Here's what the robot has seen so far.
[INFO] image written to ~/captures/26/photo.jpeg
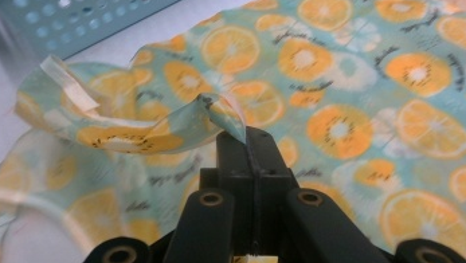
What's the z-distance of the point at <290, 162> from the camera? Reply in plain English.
212 mm, roughly.
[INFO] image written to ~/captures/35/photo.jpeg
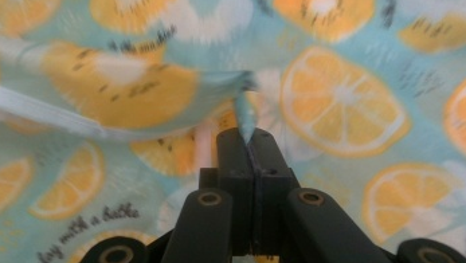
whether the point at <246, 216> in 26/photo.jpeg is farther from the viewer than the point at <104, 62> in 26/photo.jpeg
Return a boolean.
false
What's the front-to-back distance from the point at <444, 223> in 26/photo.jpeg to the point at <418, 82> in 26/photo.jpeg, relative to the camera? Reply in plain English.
54 mm more distance.
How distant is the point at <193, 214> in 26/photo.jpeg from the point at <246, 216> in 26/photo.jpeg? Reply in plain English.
Straight line: 20 mm.
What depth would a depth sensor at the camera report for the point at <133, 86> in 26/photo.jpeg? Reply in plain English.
249 mm from the camera.
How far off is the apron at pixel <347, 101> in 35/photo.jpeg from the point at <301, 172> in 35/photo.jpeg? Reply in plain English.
About 39 mm apart.
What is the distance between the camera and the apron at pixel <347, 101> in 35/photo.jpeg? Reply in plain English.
The camera is 136 mm from the apron at pixel <347, 101> in 35/photo.jpeg.
